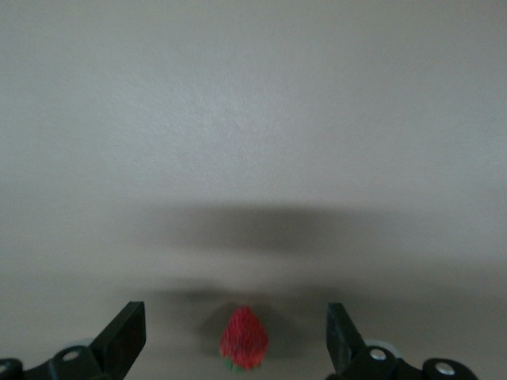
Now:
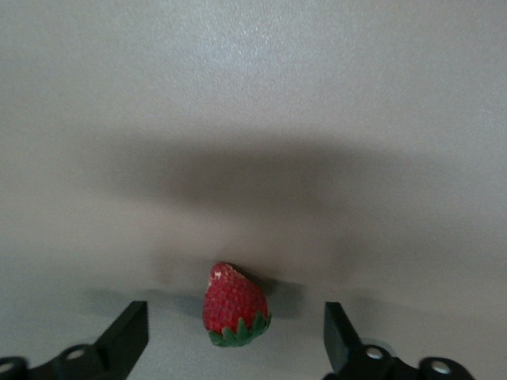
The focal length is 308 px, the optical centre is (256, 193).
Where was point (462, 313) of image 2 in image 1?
out of view
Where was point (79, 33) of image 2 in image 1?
[34, 267]
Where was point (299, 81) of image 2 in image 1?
[167, 273]
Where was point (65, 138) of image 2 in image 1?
[28, 328]
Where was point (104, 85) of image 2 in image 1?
[51, 293]
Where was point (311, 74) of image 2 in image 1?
[173, 268]
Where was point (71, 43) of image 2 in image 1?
[30, 273]
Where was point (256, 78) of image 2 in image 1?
[141, 276]
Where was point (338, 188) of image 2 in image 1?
[206, 331]
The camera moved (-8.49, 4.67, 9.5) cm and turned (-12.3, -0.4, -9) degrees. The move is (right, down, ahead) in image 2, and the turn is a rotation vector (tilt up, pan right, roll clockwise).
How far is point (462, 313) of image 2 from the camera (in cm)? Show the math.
Match in image 1: out of view, so can't triangulate
Estimated depth ~ 16.5 cm
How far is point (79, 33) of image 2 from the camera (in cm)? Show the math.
Match in image 1: (34, 267)
Lens distortion: small
Corrected for the turn = (34, 267) rotated by (12.3, 0.4, 9) degrees = (37, 165)
Disparity in y = 165 - 33 = 132 px
Pixels from centre = 165 - 193 = -28 px
Depth = (focal length * move down - pixels from centre * move ahead) / disparity = (308 * 4.67 - (-28) * 9.5) / 132 = (1438.36 - (-266)) / 132 = 1704.36 / 132 = 12.9 cm
